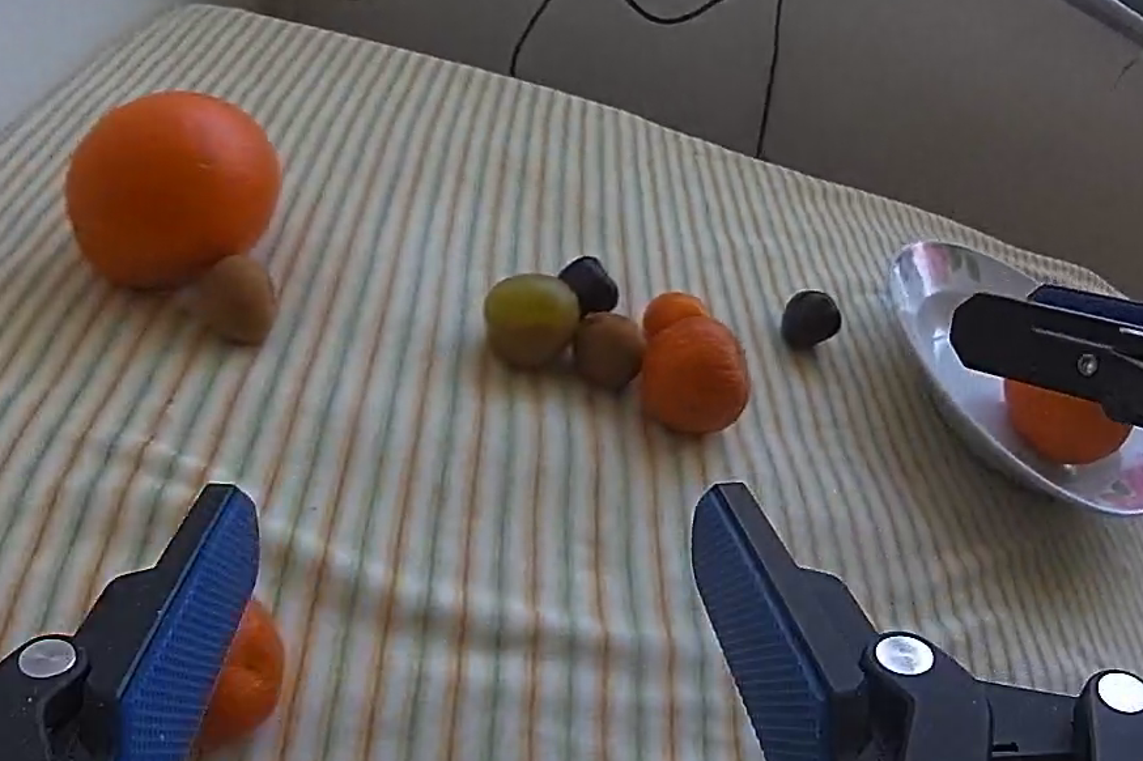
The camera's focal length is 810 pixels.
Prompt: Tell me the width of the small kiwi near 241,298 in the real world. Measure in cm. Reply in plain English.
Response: For the small kiwi near 241,298, the width is 2.6 centimetres.

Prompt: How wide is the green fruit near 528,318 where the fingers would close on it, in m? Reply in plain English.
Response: The real width of the green fruit near 528,318 is roughly 0.032 metres.

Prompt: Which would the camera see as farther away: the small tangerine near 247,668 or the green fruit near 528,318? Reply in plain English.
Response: When the small tangerine near 247,668 and the green fruit near 528,318 are compared by camera distance, the farther is the green fruit.

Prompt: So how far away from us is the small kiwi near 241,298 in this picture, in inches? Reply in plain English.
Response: The distance between the lens and the small kiwi near 241,298 is 9.6 inches.

